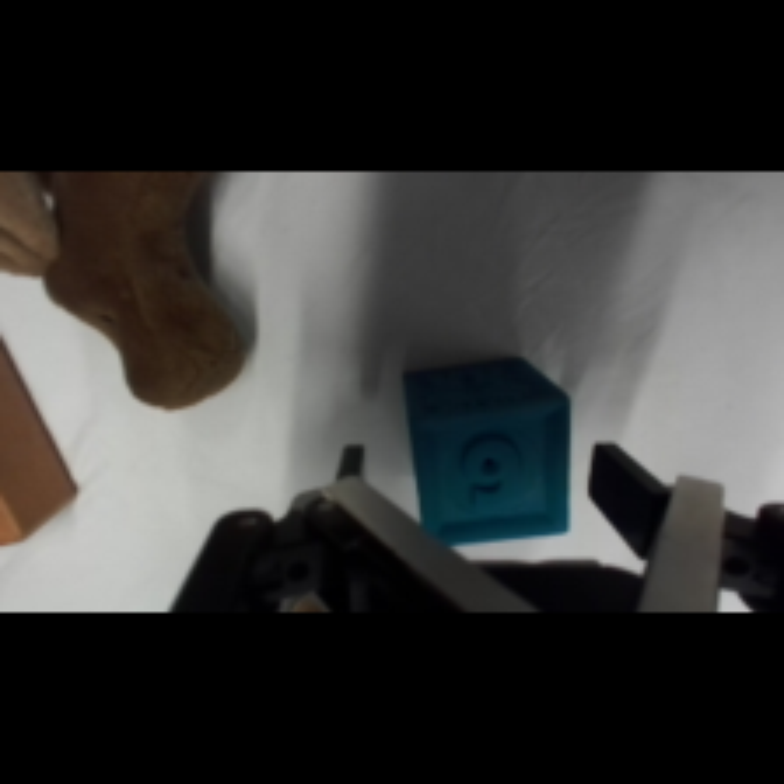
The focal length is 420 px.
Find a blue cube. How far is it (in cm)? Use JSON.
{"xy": [491, 442], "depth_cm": 15.1}
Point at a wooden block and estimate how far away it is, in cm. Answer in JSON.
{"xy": [36, 484], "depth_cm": 19.0}
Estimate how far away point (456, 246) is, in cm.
17.7
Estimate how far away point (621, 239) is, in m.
0.18
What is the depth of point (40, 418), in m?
0.20
